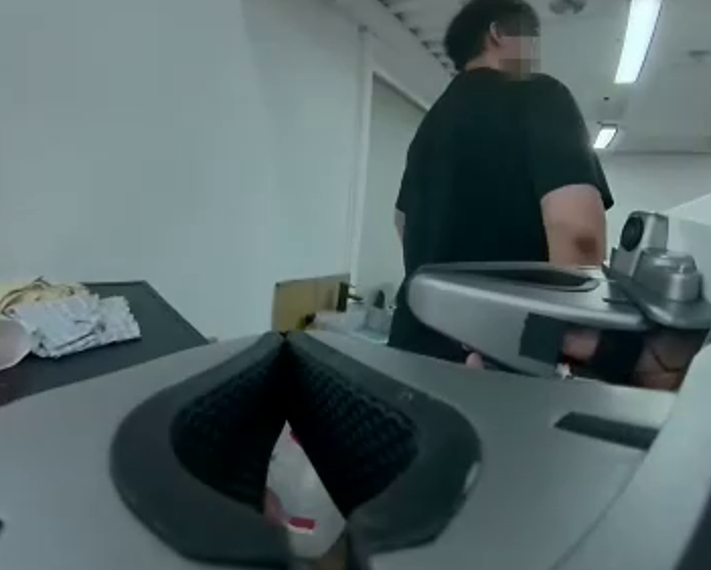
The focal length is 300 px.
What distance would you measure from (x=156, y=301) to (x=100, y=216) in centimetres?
45.7

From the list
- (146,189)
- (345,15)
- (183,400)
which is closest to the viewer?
(183,400)

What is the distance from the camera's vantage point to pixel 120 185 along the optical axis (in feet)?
2.63

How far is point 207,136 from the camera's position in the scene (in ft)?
3.34

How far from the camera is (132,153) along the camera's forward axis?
79.5 cm

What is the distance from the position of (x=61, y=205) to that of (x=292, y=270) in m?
1.17

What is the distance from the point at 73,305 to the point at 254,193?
0.99m

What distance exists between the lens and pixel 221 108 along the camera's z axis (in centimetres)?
102.9

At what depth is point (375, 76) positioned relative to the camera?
197.0 centimetres

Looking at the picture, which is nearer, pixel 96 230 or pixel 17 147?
pixel 17 147

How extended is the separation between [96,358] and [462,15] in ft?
3.67

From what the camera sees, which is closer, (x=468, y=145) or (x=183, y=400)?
(x=183, y=400)

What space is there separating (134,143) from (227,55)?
58.2 centimetres

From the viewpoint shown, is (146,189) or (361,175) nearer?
(146,189)

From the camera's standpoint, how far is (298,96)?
1.37 meters

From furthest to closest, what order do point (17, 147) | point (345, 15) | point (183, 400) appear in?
point (345, 15)
point (17, 147)
point (183, 400)

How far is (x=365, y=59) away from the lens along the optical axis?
177.9cm

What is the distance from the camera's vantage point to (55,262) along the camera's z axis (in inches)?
27.58

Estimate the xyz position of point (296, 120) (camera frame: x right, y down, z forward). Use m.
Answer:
(-0.280, -0.843, 1.406)

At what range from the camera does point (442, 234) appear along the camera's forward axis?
0.63m

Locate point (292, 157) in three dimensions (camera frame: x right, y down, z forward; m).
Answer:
(-0.308, -0.649, 1.452)

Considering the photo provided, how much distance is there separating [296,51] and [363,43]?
2.469 feet

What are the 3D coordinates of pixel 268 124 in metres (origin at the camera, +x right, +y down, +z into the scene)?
(-0.393, -0.747, 1.260)
